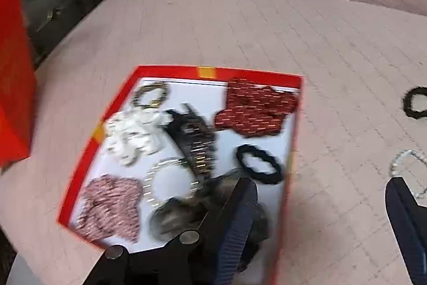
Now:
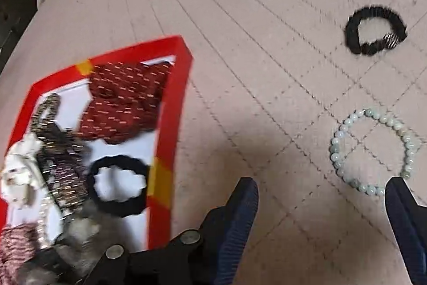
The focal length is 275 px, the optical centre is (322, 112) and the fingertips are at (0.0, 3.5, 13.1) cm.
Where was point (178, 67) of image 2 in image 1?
[300, 98]
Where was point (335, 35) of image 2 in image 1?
[397, 102]
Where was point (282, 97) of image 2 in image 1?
[363, 133]
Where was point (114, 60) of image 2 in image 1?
[246, 77]
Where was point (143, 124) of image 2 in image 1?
[275, 130]
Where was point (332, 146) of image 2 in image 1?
[391, 167]
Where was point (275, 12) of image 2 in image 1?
[359, 75]
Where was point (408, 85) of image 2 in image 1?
out of view
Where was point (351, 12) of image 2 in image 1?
[408, 89]
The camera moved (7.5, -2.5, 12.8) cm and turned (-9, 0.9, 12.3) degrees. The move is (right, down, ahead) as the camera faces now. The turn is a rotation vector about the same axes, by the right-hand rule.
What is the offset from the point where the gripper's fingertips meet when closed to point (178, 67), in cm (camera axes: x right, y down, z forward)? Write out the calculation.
In image 1: (300, 98)
Lens distortion: too large to triangulate
Estimated depth ≈ 19.7 cm
Right of the camera ≈ -11.6 cm
Down from the camera ≈ -3.7 cm
From the fingertips = (right, down, depth) - fingertips = (-11.6, -3.7, 19.7) - (0.0, 3.5, 13.1) = (-11.6, -7.2, 6.6) cm
Would the fingertips close on that exact spot? no
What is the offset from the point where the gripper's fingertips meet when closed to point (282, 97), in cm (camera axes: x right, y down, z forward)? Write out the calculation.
In image 1: (363, 133)
Lens distortion: small
Without the rotation = (363, 133) rotated by (9, -0.9, -12.3) degrees = (358, 81)
Disparity in x = 358 - 282 = 76 px
Pixels from centre = 358 - 322 = 36 px
Depth = (focal length · move right - pixels from centre · move ahead) / disparity = (275 · 7.5 - 36 · 12.8) / 76 = (2062.5 - 460.8) / 76 = 1601.7 / 76 = 21.1 cm
Right of the camera = (x - centre x) · depth / focal length = (282 - 322) · 21.1 / 275 = -3.1 cm
Down from the camera = (y - centre y) · depth / focal length = (97 - 112) · 21.1 / 275 = -1.2 cm
From the fingertips = (right, down, depth) - fingertips = (-3.1, -1.2, 21.1) - (0.0, 3.5, 13.1) = (-3.1, -4.7, 8.0) cm
Would the fingertips close on that exact spot? no
